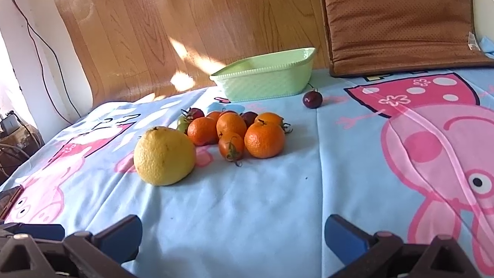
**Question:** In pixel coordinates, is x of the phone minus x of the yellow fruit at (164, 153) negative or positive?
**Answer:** negative

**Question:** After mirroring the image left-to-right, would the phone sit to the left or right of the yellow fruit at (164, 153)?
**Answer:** right

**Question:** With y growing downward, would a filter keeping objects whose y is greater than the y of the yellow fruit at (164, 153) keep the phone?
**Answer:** yes

